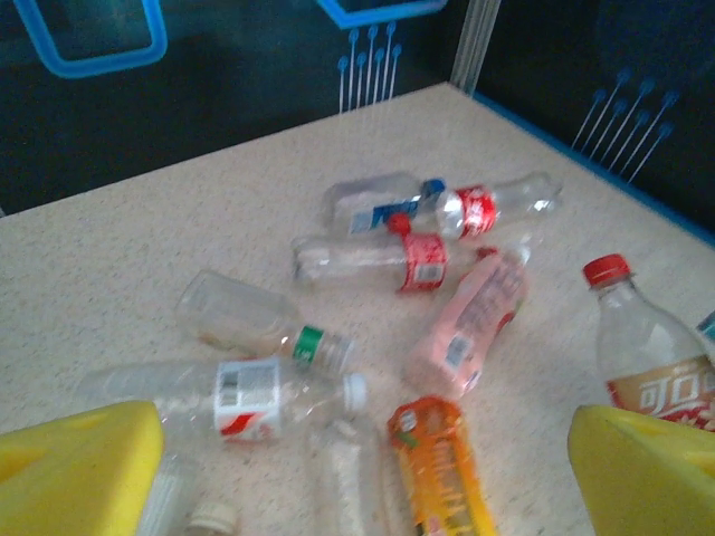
1. If this photo were printed as a transparency, would the red-capped bottle at (654, 359) appear on the left or right when viewed face-up?
Right.
2. Which direction, right or left from the camera's perspective, does the red-capped bottle at (654, 359) travel if someone pushes it directly toward the orange-labelled bottle at (441, 469)?
Left.
